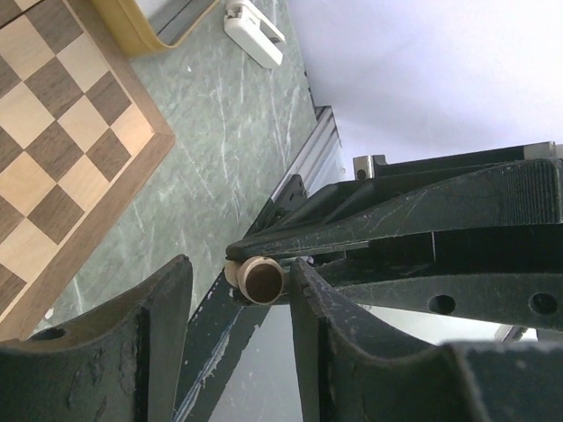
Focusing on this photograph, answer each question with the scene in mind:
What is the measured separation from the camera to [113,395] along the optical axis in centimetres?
6.7

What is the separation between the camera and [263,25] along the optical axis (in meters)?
0.475

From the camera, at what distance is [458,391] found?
0.114ft

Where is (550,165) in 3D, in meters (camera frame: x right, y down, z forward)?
(0.090, -0.015, 0.136)

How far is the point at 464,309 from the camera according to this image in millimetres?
152

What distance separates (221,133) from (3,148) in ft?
0.837

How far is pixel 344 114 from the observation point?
0.737 metres

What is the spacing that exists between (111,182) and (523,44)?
0.574 metres

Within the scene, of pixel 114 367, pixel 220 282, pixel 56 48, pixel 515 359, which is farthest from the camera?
pixel 220 282

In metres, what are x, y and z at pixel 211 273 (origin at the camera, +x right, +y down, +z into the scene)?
(-0.082, 0.073, 0.447)

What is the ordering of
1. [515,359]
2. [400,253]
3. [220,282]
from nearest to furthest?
[515,359], [400,253], [220,282]

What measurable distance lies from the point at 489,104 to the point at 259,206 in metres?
0.400

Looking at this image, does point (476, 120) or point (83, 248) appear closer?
point (83, 248)

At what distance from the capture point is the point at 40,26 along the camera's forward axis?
23.9 cm

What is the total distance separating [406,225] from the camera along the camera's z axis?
152mm

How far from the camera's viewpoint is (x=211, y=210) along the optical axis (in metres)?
0.442

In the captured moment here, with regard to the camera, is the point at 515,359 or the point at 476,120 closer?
the point at 515,359

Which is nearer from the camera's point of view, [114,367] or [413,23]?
[114,367]

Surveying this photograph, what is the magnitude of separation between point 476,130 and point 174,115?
513 mm

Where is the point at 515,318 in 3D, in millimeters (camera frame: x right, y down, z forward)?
(85, 40, 146)

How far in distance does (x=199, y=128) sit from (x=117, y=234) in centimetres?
15.2

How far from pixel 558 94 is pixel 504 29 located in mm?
127

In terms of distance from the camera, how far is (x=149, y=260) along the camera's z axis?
36.3cm
